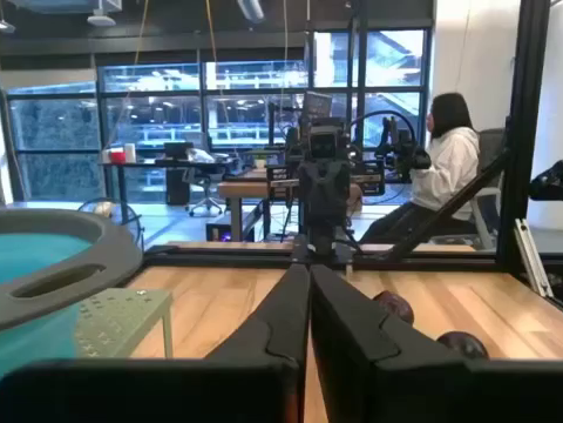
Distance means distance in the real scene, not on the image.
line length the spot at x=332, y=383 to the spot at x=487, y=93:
4.33 m
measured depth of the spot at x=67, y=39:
4.24 m
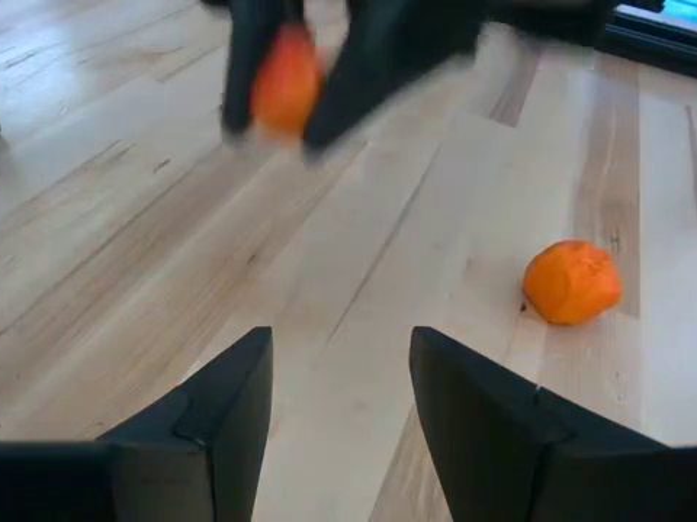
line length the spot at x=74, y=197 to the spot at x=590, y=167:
0.34 m
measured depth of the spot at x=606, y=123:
0.40 m
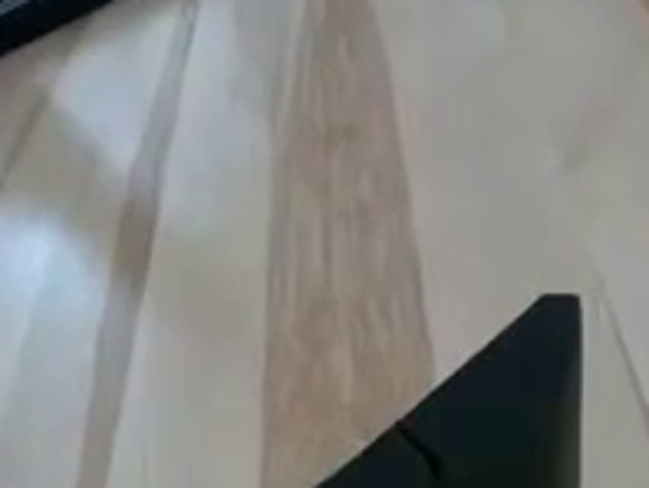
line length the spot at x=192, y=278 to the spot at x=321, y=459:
0.11 m
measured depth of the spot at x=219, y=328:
0.32 m
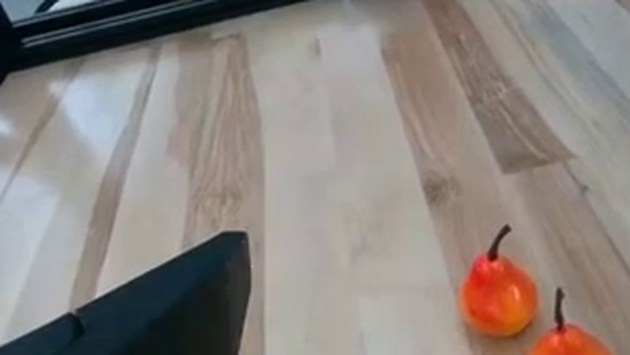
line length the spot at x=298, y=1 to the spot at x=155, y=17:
0.12 m
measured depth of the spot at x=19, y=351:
0.07 m
